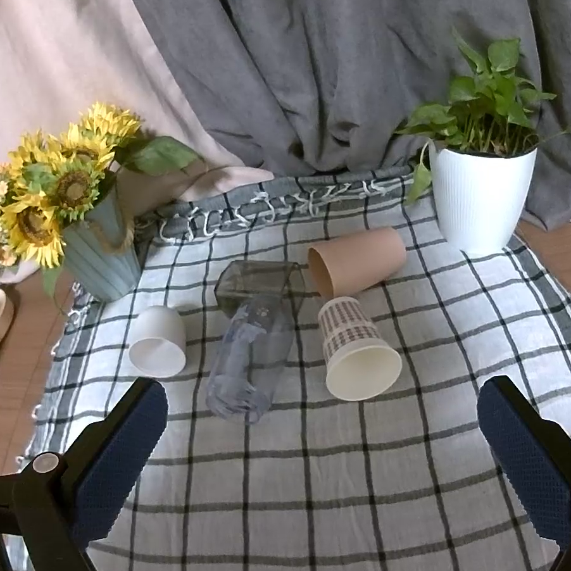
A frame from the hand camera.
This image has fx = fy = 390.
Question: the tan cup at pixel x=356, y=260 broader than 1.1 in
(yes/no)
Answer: Yes.

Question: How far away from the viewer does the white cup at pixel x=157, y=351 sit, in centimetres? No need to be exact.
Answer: 40 cm.

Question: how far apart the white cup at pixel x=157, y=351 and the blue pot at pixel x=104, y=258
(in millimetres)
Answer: 184 mm.

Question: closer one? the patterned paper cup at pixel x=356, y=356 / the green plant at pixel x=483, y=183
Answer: The patterned paper cup.

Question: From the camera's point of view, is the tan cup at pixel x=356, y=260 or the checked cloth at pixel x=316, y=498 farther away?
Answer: The tan cup.

